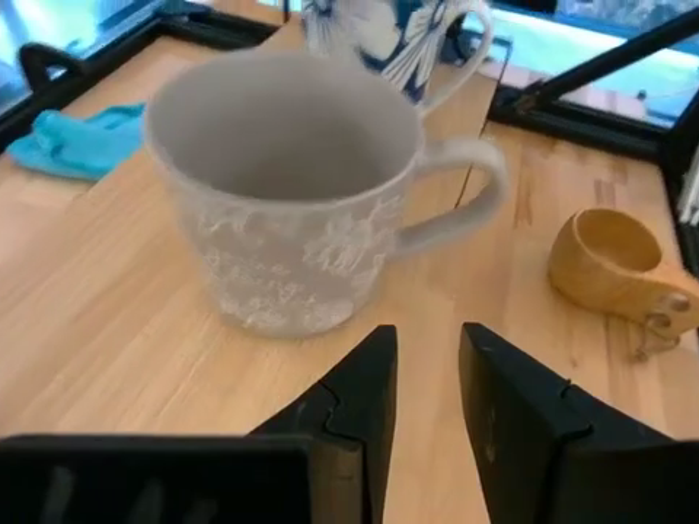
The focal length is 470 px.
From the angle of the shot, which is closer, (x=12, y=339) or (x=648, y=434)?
(x=648, y=434)

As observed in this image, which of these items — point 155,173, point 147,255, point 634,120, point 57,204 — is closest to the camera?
point 147,255

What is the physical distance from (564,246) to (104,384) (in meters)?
0.374

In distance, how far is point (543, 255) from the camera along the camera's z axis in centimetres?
47.4

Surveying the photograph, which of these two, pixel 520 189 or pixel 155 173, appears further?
pixel 520 189

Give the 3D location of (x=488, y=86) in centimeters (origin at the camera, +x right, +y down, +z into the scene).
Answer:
(11.9, -14.9, 39.4)

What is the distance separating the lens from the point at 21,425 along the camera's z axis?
18.7 cm

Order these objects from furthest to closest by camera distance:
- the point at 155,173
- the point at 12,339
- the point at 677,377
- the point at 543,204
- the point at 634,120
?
the point at 634,120 > the point at 543,204 > the point at 677,377 > the point at 155,173 > the point at 12,339

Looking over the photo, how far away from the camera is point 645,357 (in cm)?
40.0

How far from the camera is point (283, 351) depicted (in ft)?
0.714

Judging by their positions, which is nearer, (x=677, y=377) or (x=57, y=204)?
(x=677, y=377)

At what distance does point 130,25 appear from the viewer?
26.40 inches

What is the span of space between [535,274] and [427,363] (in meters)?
0.157

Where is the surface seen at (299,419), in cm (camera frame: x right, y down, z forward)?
(-0.7, 2.1, 6.3)

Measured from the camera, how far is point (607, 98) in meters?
0.654

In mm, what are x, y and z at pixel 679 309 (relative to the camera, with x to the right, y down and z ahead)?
(288, 41, 386)

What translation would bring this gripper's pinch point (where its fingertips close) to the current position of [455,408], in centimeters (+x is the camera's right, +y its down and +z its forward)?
(6.3, 9.4, 25.2)

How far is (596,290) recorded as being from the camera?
0.403 m

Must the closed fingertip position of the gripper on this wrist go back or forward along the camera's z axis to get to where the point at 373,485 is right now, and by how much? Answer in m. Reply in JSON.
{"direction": "back", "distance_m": 0.043}

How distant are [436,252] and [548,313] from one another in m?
0.121

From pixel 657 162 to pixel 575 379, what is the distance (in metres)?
0.384

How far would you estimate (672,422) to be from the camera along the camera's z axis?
0.364 metres

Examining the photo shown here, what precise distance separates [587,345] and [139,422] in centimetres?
36.7

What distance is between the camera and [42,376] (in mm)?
201

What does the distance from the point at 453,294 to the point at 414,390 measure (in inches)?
4.18

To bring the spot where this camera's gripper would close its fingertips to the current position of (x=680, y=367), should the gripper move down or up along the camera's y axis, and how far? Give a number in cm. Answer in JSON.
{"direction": "down", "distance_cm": 7.5}

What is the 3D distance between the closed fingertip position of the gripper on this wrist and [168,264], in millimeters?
176
